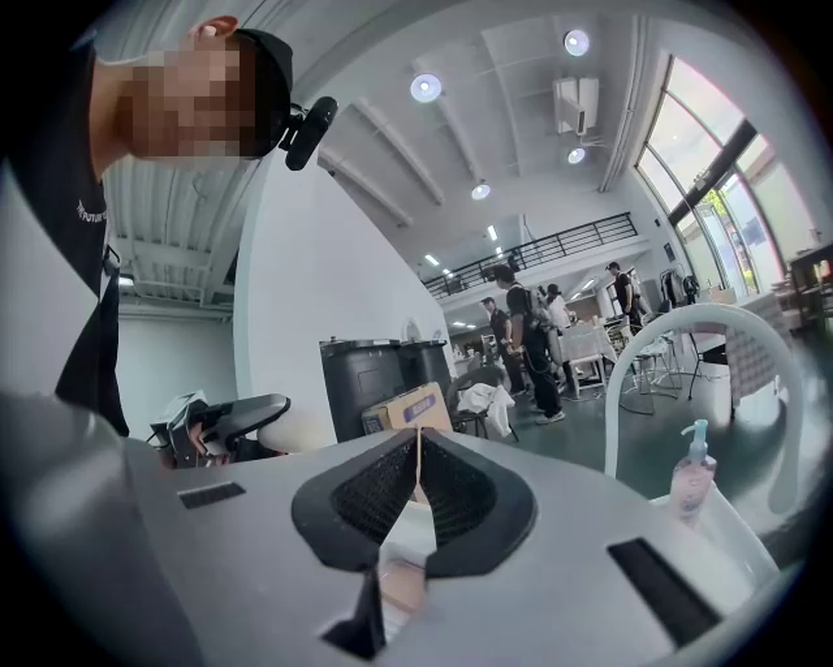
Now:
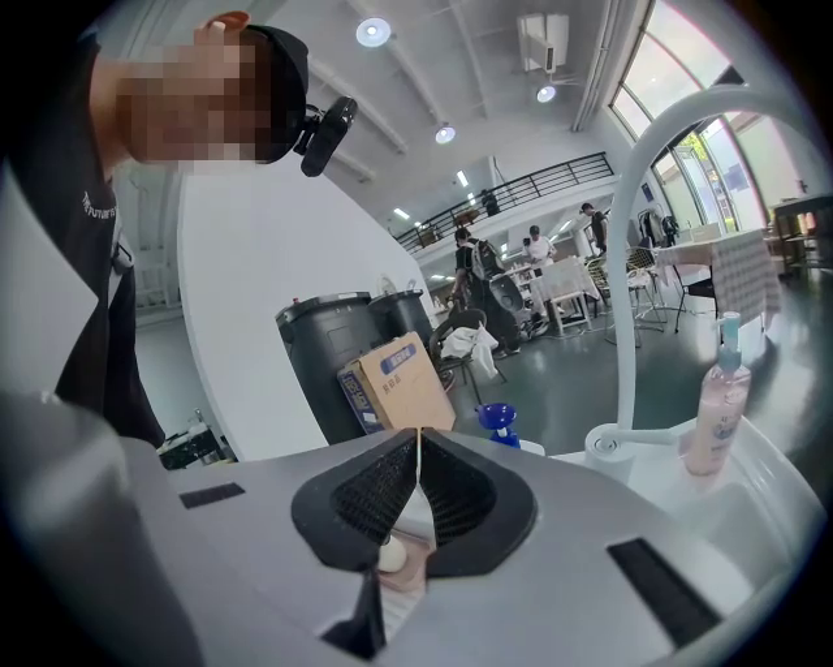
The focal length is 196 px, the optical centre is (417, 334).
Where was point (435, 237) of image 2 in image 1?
[461, 286]
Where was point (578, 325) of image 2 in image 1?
[595, 388]
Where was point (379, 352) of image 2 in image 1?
[404, 400]
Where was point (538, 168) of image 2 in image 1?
[565, 228]
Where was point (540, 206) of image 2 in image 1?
[565, 265]
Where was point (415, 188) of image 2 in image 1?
[448, 238]
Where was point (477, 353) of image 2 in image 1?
[493, 411]
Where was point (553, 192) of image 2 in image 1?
[578, 251]
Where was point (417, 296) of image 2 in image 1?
[440, 346]
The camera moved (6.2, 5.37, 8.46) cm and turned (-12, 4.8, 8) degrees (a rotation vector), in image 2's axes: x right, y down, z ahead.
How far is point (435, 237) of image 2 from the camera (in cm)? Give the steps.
In image 1: (461, 286)
Lens distortion: small
With the camera's turn undone = (461, 286) rotated by (12, -4.8, -8) degrees = (436, 236)
Shift in x = 436 − 435 = 1 px, too small to triangulate
Depth ≈ 557.0 cm
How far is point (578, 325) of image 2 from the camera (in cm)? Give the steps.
In image 1: (595, 388)
Lens distortion: too large to triangulate
Depth ≈ 206.6 cm
